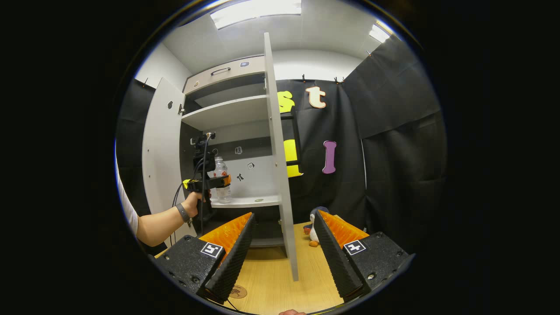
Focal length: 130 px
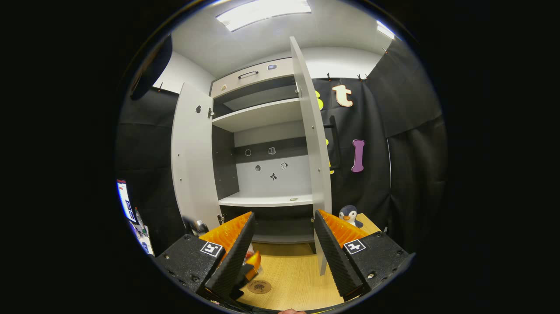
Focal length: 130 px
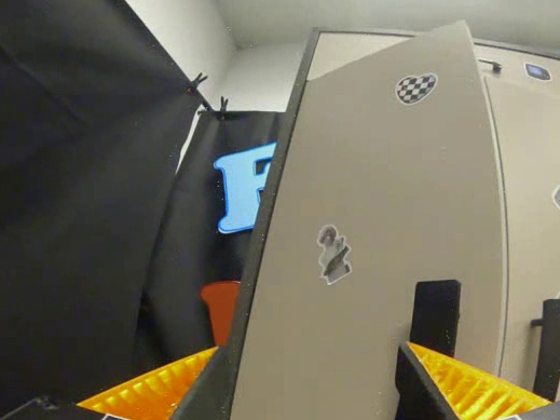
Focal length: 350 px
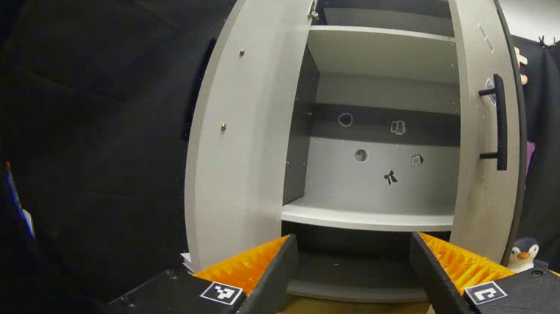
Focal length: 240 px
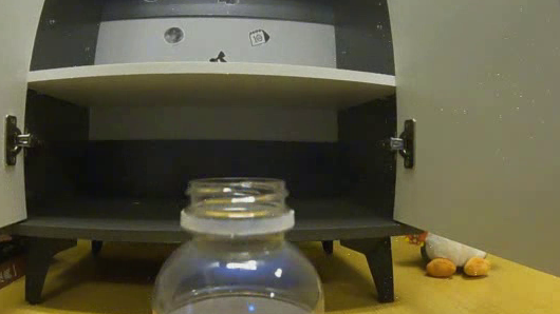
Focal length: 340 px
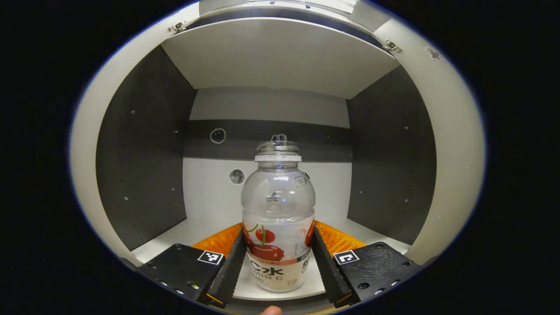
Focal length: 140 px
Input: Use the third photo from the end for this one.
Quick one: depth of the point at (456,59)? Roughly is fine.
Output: Depth: 40 centimetres.
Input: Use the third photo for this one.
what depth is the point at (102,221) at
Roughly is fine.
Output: Around 63 centimetres.
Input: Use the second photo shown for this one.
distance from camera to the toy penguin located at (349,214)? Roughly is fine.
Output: Looks like 52 centimetres.
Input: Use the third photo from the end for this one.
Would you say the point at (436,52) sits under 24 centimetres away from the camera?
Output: No
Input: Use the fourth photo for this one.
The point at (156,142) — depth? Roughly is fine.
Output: It's roughly 80 centimetres from the lens.
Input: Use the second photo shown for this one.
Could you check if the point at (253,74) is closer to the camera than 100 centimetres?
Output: Yes
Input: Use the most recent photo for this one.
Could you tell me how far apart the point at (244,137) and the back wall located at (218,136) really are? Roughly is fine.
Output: It comes to 7 centimetres.
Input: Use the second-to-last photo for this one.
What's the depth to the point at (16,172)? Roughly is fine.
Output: 29 centimetres or so.
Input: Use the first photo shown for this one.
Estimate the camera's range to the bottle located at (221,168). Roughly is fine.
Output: Its depth is about 54 centimetres.
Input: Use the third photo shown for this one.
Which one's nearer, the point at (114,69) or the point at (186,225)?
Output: The point at (114,69), by the look of it.
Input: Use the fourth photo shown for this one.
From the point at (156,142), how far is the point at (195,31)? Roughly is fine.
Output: ~51 centimetres
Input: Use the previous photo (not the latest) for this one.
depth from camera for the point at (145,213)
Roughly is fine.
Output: Estimated at 43 centimetres.
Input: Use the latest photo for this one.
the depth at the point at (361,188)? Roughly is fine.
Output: The depth is 33 centimetres.
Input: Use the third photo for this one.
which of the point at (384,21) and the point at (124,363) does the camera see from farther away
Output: The point at (384,21) is further.
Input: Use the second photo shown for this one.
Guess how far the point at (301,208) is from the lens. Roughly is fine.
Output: Its depth is about 80 centimetres.
